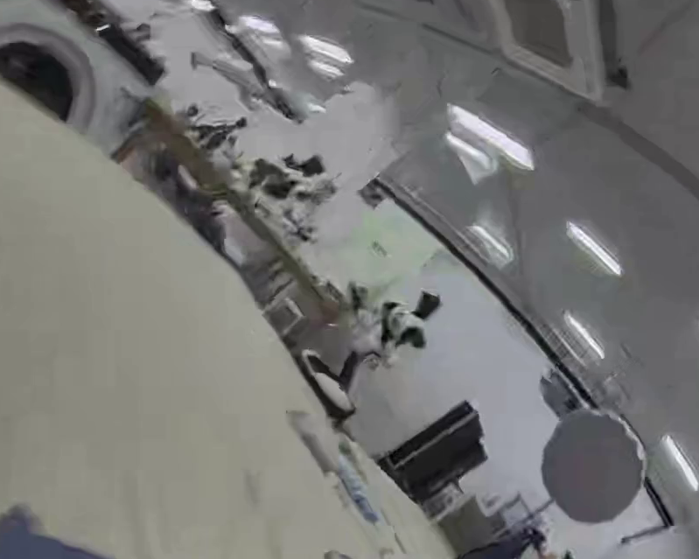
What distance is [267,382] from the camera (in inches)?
31.76

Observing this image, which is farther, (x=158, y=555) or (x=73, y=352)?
(x=73, y=352)

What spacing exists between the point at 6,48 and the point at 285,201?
11.959 feet

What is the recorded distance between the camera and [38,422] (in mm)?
234

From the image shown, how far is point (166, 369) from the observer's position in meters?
0.463

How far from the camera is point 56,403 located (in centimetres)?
26.1

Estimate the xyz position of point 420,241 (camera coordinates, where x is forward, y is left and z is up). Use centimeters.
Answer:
(579.4, -81.3, 44.0)

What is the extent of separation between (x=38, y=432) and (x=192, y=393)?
0.854ft

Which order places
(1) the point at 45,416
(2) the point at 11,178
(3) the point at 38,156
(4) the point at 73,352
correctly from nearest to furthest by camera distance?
(1) the point at 45,416, (4) the point at 73,352, (2) the point at 11,178, (3) the point at 38,156

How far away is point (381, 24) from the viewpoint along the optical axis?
25.508 feet

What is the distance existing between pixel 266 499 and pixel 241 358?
1.097ft

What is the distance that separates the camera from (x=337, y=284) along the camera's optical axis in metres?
5.736

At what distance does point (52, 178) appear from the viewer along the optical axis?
0.579 meters

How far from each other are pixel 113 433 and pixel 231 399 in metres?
0.287

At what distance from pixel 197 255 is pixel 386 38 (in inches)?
301.49

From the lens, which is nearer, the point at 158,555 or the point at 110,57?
the point at 158,555

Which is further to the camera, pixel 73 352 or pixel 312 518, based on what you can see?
pixel 312 518

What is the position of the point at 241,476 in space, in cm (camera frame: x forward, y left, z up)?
(44.8, 10.0, -19.0)

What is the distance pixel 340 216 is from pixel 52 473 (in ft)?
24.503

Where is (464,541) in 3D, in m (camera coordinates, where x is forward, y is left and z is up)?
(3.348, -0.967, -1.823)

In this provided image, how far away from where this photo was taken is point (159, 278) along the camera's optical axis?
26.80 inches

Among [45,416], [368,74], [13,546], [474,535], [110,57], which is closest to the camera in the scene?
[13,546]

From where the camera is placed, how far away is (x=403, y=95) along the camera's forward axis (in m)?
7.413
